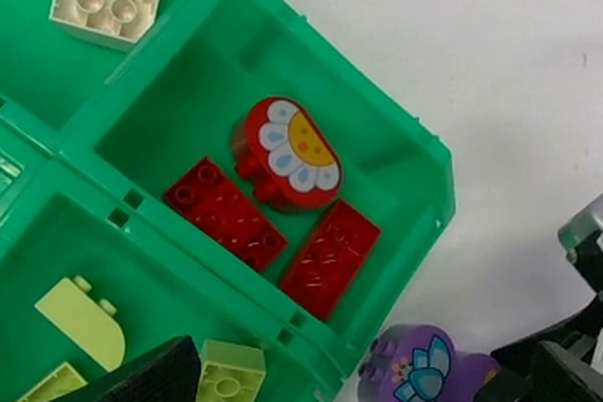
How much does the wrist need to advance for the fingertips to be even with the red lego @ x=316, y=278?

151 millimetres.

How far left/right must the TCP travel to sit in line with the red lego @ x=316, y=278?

36 millimetres left.

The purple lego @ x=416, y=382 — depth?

388 millimetres.

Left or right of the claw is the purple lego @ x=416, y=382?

Right.

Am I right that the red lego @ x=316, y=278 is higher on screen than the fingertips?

Yes.

